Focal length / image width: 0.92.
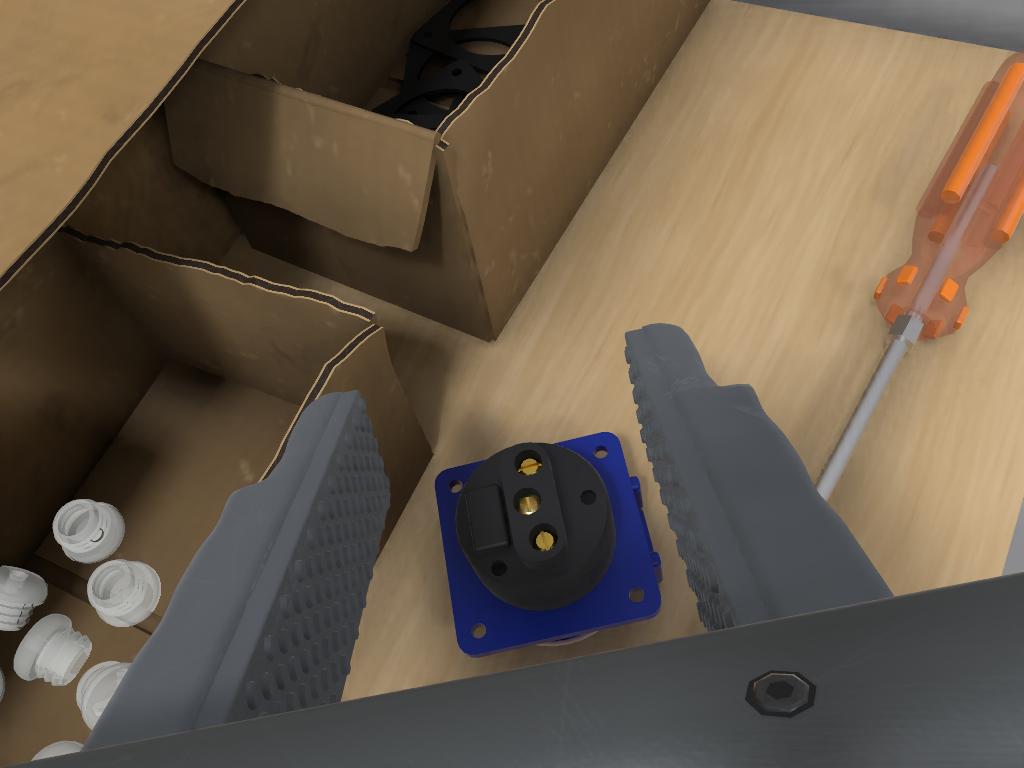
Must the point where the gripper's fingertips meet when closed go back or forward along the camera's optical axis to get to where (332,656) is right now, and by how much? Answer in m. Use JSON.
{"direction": "back", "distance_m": 0.052}

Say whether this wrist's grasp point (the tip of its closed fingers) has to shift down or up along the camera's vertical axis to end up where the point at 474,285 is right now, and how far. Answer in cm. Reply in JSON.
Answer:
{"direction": "up", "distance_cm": 3.4}

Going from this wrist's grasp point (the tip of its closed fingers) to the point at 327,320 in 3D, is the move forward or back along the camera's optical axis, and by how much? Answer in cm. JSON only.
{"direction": "forward", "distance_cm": 4.3}

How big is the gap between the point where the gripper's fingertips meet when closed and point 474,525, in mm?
44

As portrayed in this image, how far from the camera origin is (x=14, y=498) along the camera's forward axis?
270 millimetres

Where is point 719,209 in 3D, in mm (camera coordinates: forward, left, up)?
(304, -66, 56)

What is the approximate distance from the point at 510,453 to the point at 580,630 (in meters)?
0.045

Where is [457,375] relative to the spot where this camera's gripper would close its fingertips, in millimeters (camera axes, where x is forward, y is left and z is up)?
(104, 15, 9)

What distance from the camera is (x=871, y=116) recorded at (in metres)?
0.312

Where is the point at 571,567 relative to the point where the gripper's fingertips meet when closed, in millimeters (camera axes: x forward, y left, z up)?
(29, -15, -35)

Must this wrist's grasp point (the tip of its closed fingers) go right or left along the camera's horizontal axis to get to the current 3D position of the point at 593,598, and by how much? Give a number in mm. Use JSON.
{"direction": "right", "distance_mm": 21}

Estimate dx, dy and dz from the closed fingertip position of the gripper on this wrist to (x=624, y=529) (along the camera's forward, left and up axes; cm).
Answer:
(5.0, -2.9, -3.0)

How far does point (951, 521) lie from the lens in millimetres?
243

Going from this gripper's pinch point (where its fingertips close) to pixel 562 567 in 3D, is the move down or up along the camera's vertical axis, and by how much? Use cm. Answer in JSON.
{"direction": "down", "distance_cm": 3.5}

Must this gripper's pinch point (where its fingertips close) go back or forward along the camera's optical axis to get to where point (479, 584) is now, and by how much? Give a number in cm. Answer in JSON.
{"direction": "forward", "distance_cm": 4.9}

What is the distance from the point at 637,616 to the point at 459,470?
0.060 metres

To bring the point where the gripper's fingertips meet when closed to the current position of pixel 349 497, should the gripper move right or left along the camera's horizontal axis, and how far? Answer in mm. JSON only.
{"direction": "left", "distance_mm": 26}

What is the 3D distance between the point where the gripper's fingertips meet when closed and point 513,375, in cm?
10.1

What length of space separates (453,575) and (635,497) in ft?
0.169

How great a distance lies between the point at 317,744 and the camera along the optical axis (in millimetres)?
72
